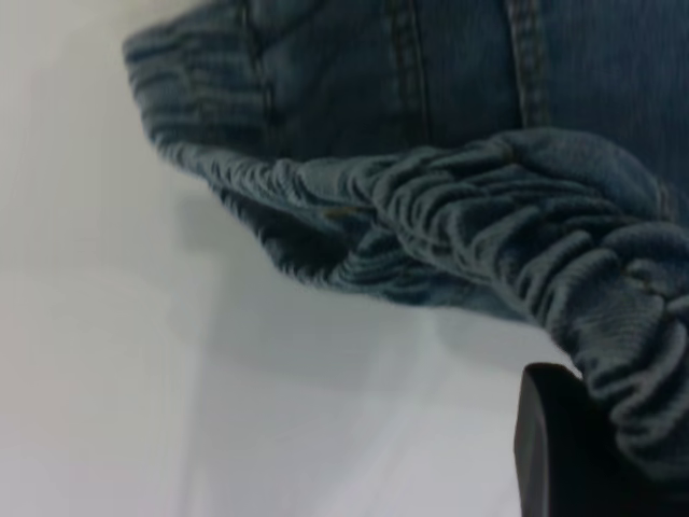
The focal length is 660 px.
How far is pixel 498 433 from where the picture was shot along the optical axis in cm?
28.8

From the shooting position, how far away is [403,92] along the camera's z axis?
0.232 metres

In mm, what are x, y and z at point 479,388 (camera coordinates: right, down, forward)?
(55, 52, 282)

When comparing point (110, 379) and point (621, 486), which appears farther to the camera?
point (110, 379)

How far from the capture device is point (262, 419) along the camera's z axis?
278 mm

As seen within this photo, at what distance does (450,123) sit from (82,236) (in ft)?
0.466

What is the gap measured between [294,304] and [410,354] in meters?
0.053

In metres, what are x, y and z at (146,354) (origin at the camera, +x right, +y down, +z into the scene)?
(-0.082, 0.035, 0.266)

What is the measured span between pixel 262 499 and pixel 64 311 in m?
0.114

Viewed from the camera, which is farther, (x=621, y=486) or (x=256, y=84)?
(x=256, y=84)

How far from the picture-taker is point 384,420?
282 mm

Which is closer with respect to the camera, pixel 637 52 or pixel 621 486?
pixel 621 486

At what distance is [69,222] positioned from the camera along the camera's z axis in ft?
0.809

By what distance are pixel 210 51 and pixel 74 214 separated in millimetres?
79

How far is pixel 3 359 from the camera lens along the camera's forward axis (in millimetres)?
256

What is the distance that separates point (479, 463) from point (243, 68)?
19.1 cm

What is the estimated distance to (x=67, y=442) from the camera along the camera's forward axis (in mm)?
271

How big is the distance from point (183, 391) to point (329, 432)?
6.4cm

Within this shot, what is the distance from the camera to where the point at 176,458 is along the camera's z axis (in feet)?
0.915

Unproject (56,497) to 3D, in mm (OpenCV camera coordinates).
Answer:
(-123, 96, 277)

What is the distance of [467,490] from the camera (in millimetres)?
293
